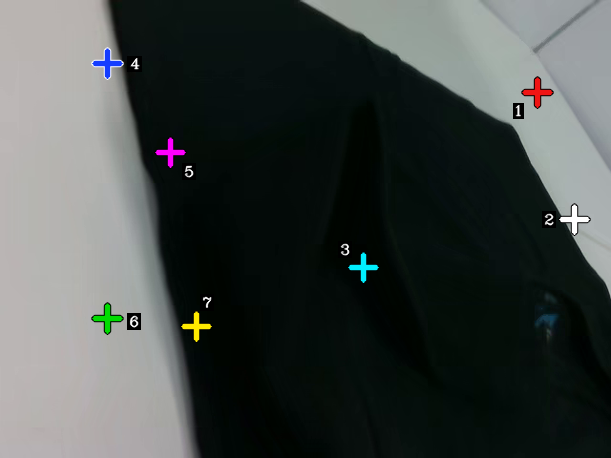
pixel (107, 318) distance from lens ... 192 mm.
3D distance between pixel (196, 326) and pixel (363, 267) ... 114 mm.
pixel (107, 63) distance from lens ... 265 mm.
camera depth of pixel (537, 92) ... 942 mm.
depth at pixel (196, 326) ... 213 mm.
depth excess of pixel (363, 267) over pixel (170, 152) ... 50 mm.
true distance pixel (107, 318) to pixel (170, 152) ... 87 mm.
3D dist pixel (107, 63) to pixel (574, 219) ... 563 mm.
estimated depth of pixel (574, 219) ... 660 mm.
